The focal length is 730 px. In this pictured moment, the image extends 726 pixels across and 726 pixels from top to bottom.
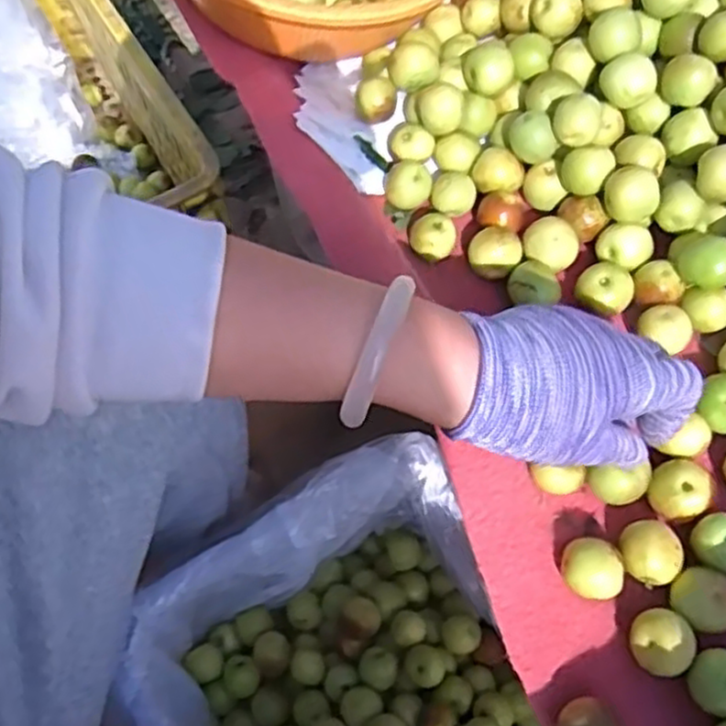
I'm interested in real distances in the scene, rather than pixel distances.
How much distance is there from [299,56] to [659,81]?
0.844ft

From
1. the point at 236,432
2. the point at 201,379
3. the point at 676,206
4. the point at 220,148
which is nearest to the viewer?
the point at 201,379

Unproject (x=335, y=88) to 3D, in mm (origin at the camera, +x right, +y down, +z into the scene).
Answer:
(-22, -211, 560)

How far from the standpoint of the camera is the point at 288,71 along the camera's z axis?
0.556 m

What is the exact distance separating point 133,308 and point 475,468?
211 millimetres

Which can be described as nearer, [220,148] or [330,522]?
[330,522]

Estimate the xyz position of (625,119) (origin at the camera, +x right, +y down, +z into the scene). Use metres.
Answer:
(0.176, -0.163, 0.487)

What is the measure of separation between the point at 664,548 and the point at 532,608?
7.8 centimetres

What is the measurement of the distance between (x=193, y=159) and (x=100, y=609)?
0.418m

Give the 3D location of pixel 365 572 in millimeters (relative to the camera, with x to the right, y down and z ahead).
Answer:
(2, 194, 673)

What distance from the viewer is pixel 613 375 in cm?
33.6

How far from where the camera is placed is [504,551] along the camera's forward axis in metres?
0.405

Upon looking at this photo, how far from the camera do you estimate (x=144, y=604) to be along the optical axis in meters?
0.522

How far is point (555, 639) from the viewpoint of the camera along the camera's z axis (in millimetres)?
398

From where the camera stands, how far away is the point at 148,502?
16.47 inches

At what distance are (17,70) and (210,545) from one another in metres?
0.685

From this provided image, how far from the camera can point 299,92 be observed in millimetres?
549

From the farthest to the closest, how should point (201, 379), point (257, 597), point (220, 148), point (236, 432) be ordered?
point (220, 148), point (257, 597), point (236, 432), point (201, 379)

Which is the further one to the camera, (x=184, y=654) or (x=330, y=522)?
(x=184, y=654)

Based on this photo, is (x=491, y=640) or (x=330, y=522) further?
(x=491, y=640)

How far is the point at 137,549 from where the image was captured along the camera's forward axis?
42.1 cm

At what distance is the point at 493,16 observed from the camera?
1.777ft

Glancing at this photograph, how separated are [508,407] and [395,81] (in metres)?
0.302
